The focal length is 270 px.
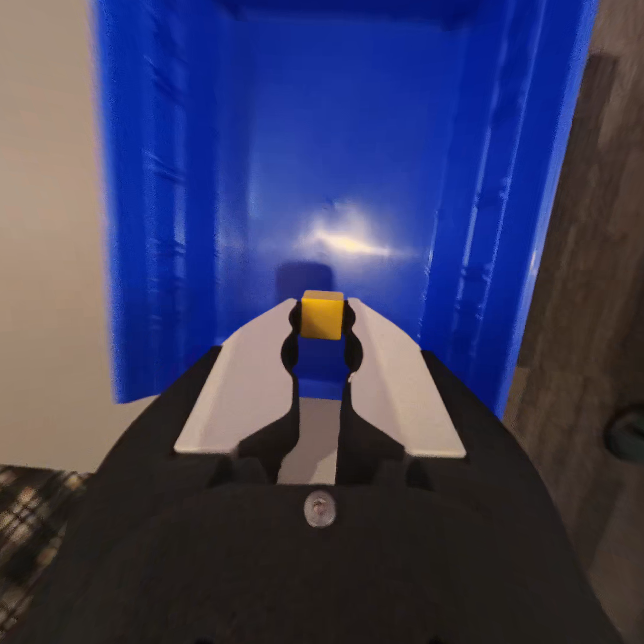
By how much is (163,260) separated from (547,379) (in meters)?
1.293

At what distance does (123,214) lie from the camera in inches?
5.48

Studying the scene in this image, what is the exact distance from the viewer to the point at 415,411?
0.238 feet

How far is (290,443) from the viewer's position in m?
0.074

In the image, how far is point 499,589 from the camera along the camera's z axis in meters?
0.041

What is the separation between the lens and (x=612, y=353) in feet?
3.224

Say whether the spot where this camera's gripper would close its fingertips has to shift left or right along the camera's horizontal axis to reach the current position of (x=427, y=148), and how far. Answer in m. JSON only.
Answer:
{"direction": "right", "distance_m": 0.083}

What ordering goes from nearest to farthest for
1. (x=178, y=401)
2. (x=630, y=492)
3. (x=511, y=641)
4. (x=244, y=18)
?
1. (x=511, y=641)
2. (x=178, y=401)
3. (x=244, y=18)
4. (x=630, y=492)

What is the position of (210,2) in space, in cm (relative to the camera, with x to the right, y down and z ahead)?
(-7.7, -22.1, 18.7)

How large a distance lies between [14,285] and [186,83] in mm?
239

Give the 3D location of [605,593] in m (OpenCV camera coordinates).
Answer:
(1.259, 1.208, 1.201)

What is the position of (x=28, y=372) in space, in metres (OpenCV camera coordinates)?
(-0.284, 0.049, 0.261)

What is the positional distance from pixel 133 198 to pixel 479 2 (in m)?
0.256

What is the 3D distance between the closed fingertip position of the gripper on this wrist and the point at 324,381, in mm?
126

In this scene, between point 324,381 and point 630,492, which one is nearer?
point 324,381

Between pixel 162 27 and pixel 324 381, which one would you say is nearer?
pixel 162 27

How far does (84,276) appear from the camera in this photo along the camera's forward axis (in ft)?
0.796

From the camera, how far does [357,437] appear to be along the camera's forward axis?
7.1 centimetres

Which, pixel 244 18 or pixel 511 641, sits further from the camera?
pixel 244 18

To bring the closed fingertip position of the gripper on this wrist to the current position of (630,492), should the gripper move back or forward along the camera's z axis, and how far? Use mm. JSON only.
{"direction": "forward", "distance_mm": 953}

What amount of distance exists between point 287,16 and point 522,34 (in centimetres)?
16.1

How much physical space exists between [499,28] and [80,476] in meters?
0.635

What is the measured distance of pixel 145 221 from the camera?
0.153 meters

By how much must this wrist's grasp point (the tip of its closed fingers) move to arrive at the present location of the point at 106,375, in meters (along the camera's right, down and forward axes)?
(-0.207, 0.060, 0.116)

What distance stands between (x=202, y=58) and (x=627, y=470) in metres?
1.754

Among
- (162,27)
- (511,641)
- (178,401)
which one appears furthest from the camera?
(162,27)

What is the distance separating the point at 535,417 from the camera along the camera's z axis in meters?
1.045
